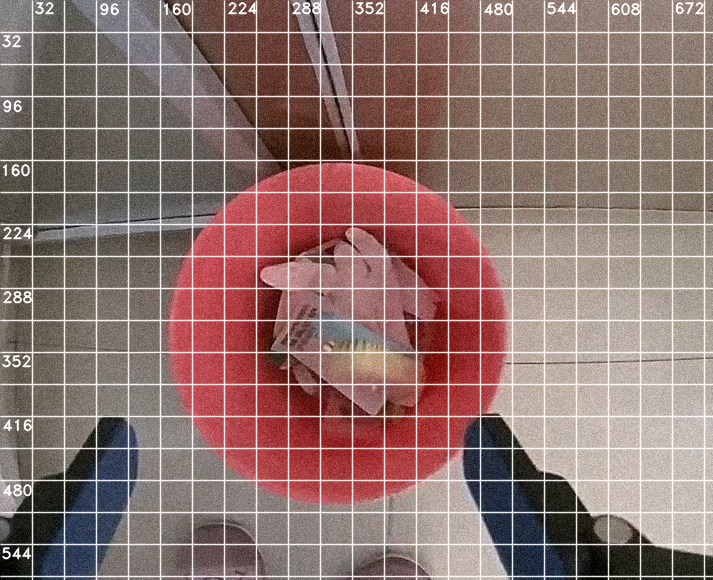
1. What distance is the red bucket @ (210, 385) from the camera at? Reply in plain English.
The red bucket @ (210, 385) sits about 340 millimetres away.
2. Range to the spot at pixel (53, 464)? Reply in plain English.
Its depth is about 526 millimetres.
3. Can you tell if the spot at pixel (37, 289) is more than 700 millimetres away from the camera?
no
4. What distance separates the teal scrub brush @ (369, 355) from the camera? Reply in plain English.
434 millimetres or so.
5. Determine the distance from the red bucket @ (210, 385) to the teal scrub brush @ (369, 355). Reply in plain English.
Close to 143 millimetres.
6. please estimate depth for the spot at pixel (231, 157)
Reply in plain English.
Roughly 289 millimetres.
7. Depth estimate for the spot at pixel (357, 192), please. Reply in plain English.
Close to 338 millimetres.
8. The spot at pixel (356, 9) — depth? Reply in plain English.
Approximately 168 millimetres.
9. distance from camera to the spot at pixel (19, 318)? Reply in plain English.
It's about 540 millimetres away.
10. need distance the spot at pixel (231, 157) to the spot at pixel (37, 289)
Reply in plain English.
roughly 399 millimetres
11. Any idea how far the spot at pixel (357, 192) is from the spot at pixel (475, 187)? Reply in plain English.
It's about 132 millimetres.
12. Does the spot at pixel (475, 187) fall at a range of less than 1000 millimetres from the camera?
yes
